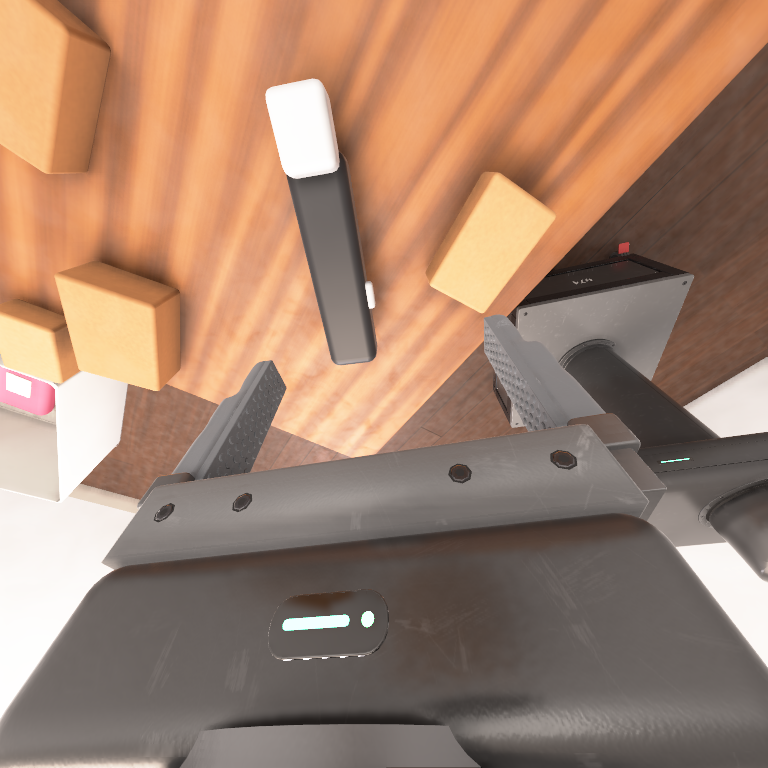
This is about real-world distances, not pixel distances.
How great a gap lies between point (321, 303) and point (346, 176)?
0.124 meters

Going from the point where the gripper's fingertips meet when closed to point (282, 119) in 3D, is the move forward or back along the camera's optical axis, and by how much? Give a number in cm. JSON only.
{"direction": "forward", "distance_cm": 8.4}

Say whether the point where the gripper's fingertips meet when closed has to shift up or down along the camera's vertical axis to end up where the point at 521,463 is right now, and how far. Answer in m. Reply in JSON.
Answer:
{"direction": "down", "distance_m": 0.032}

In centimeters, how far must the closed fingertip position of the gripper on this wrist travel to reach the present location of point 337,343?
20.8

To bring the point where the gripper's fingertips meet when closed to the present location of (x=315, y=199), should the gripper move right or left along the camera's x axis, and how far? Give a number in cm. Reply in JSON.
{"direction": "left", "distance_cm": 6.3}

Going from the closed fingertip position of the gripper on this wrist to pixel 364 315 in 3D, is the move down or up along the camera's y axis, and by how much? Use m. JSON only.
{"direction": "up", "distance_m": 0.064}

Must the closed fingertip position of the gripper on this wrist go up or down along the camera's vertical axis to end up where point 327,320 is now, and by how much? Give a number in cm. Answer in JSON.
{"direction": "up", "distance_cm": 5.9}

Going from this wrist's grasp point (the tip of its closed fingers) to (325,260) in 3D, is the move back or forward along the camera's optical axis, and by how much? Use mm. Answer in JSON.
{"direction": "forward", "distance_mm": 153}

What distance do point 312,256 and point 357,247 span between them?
0.049 m

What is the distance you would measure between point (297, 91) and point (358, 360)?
0.805 ft

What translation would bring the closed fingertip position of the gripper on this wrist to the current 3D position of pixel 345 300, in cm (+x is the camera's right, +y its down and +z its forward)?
(-4.0, -7.9, 17.3)

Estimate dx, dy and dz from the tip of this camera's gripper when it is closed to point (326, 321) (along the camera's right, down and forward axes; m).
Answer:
(-0.064, -0.058, 0.186)

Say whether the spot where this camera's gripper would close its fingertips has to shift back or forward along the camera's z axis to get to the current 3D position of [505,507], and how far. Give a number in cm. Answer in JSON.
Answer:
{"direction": "back", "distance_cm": 10.0}

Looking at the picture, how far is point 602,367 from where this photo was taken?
2.717 ft

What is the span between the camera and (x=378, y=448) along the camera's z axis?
574mm

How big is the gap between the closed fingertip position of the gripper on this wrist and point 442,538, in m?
0.111

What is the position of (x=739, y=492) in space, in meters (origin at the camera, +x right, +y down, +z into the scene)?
(0.602, 0.184, 0.491)

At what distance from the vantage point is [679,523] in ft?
1.814

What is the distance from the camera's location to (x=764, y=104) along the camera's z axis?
79.9 centimetres

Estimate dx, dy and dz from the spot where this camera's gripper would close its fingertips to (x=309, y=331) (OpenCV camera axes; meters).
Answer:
(-0.105, -0.061, 0.267)
